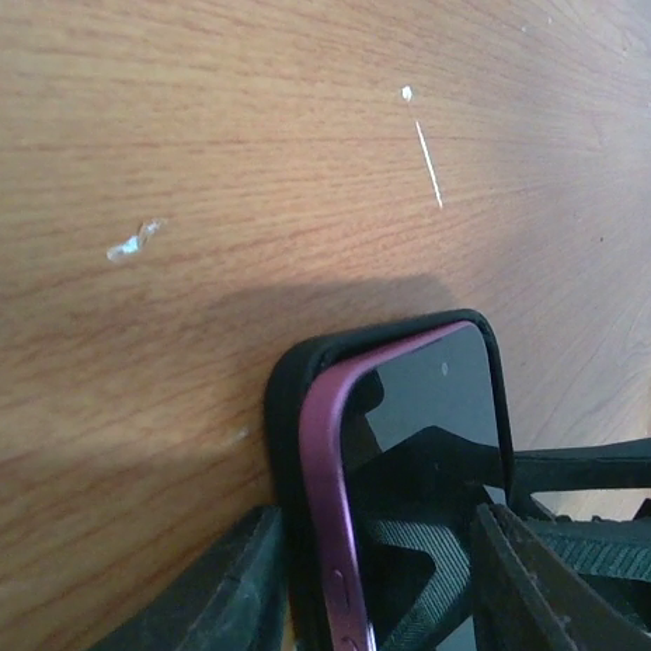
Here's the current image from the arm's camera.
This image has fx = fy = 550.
find the forward offset of the black case at (296, 371) from the fingertips along the gripper's pointing direction
Give it in millimetres.
=> 13
Before approaching the purple-edged phone at (399, 449), how far must I move horizontally and vertically to be lined up in millimetres?
=> right: 4 and up: 10
How far should I advance the hand so its fingertips are level with the purple-edged phone at (399, 449) in millimetres?
=> 12
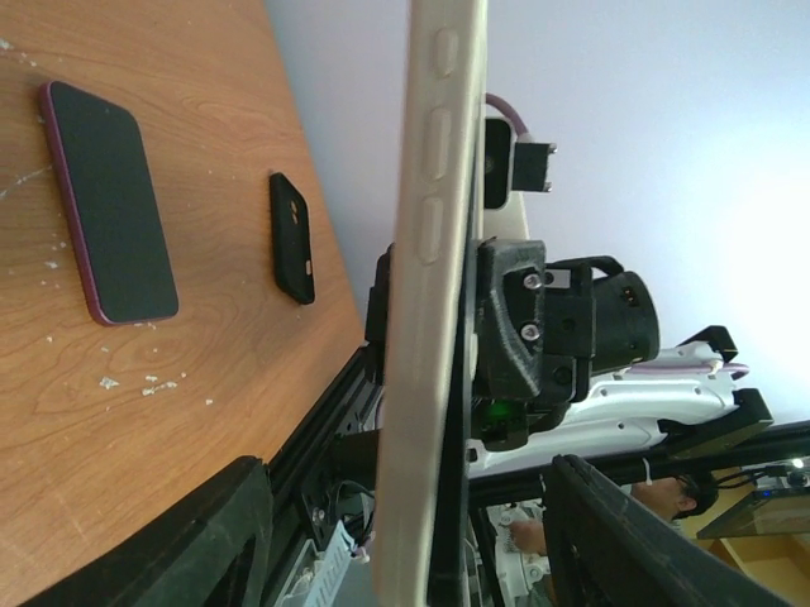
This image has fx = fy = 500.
find the forward offset of the phone at (94, 135) from the fingertips along the gripper's pointing direction
Give it in millimetres.
=> 243
Before approaching the white case at (448, 28), how far must I move horizontally and vertically to be lined up in millimetres?
=> right: 6 and up: 79
How far should I advance the hand so its fingertips are level with the white case at (448, 28) in millimetres?
=> 16
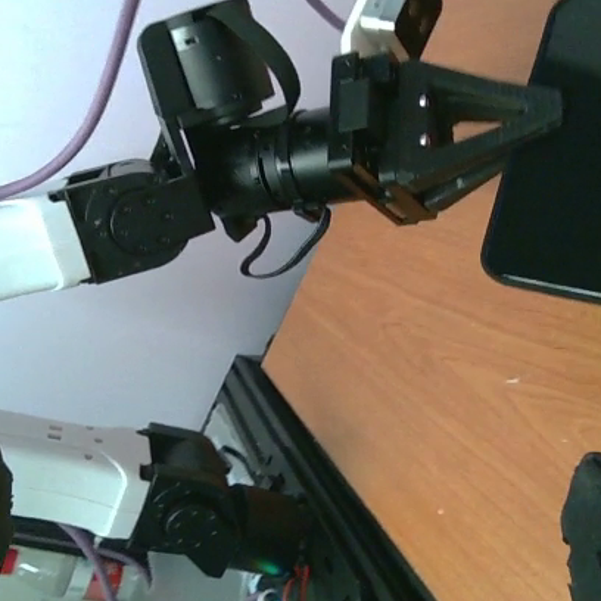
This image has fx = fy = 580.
find the forward offset of the phone at (592, 196) from the fingertips along the gripper's pointing direction
Give it in millimetres.
=> 179
